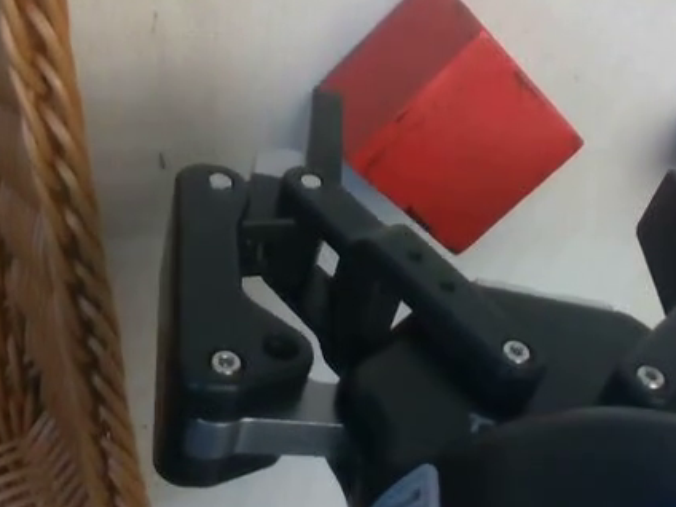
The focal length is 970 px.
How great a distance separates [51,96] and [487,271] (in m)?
0.181

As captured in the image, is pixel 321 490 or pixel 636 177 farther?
pixel 321 490

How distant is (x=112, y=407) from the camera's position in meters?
0.263

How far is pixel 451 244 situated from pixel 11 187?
12.1 cm

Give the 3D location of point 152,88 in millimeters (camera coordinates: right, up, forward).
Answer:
(-54, 48, 288)

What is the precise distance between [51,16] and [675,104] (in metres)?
0.210

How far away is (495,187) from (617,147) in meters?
0.083

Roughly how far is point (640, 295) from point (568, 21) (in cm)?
12.0

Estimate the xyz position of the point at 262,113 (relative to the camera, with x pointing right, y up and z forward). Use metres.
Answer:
(-0.023, 0.042, 0.299)

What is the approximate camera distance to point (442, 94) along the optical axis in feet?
0.824

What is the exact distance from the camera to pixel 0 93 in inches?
9.31

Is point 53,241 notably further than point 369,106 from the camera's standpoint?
No

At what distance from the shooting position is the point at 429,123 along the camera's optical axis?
255 millimetres

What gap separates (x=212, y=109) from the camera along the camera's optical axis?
29.5 centimetres

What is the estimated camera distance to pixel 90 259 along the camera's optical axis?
0.236 metres

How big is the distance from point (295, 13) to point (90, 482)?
0.146 meters

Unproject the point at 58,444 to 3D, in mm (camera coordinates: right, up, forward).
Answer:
(-90, -62, 317)

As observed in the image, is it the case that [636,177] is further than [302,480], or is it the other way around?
[302,480]

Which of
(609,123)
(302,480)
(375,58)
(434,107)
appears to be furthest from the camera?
(302,480)

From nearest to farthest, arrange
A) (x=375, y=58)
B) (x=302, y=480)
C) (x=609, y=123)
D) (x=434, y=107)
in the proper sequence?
(x=434, y=107)
(x=375, y=58)
(x=609, y=123)
(x=302, y=480)

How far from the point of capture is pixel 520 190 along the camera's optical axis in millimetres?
271

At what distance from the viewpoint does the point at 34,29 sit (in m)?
0.208

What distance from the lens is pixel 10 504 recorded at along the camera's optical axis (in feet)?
1.036
